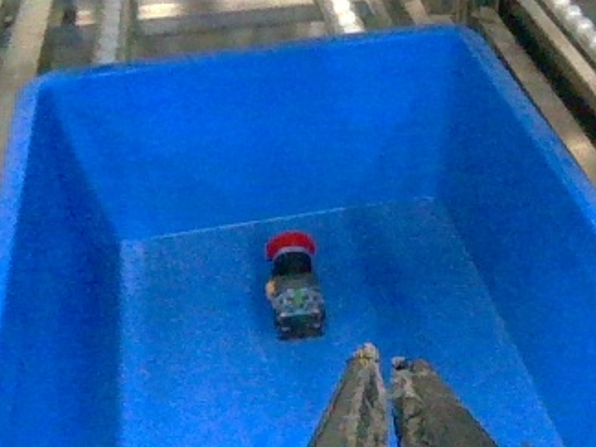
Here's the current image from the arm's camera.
### Of the surface at (122, 137) and the surface at (372, 440), which sits deeper in the scene?
The surface at (122, 137).

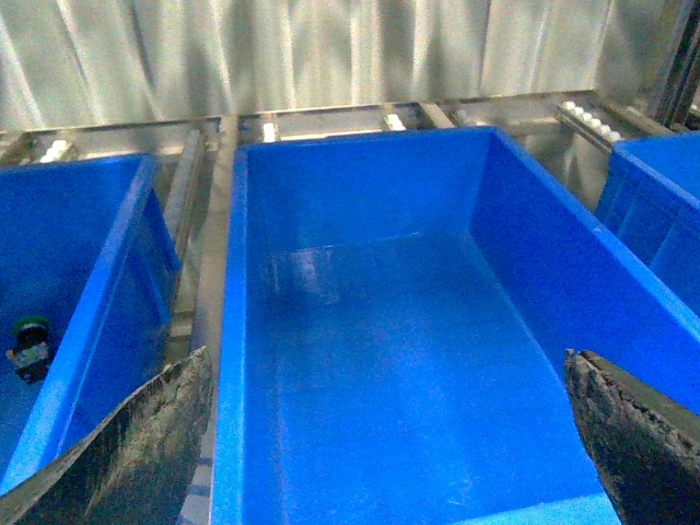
### Of the surface at (290, 256) and the surface at (669, 70), which sits deeper in the scene?
The surface at (669, 70).

